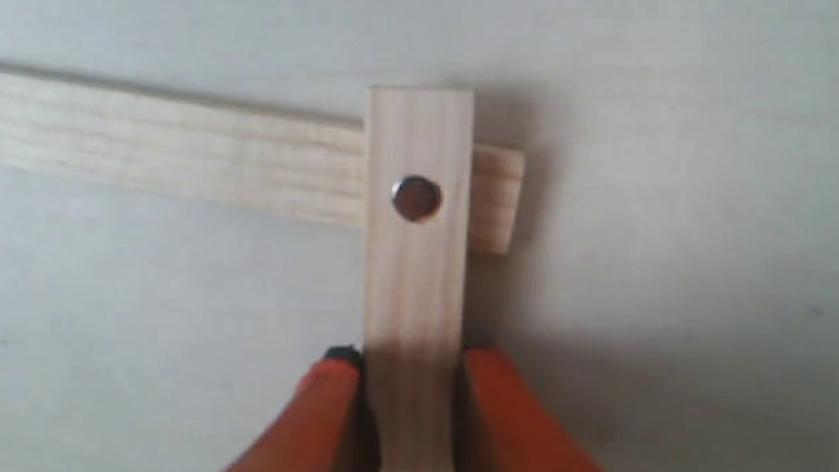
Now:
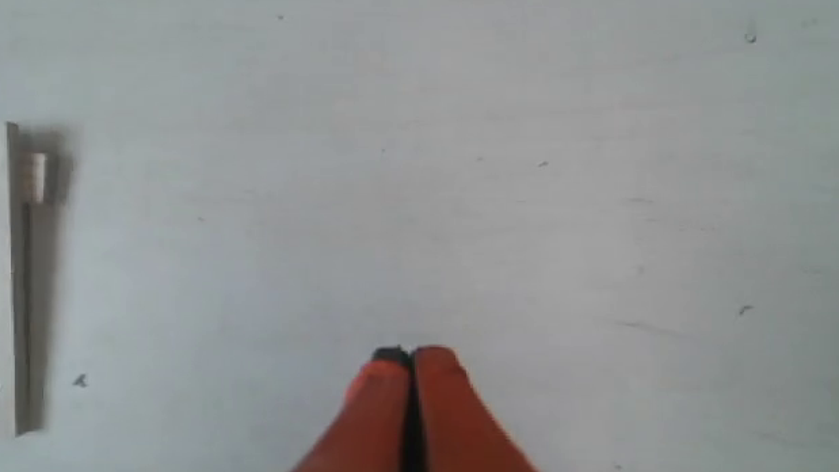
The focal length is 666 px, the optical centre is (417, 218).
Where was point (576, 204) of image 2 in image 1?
out of view
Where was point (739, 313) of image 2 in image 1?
out of view
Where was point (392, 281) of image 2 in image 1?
out of view
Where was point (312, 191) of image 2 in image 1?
out of view
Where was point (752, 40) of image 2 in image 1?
out of view
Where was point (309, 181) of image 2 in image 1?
out of view
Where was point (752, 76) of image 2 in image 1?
out of view
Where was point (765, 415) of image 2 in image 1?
out of view
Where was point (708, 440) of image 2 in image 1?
out of view
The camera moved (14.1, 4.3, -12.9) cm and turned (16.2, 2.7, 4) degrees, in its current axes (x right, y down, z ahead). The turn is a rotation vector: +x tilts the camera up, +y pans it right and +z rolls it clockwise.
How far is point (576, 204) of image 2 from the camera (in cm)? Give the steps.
Same point in image 1: out of view, so can't triangulate
Estimated depth ≈ 22.6 cm
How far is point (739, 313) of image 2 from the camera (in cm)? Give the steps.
Same point in image 1: out of view, so can't triangulate
Estimated depth ≈ 22.0 cm
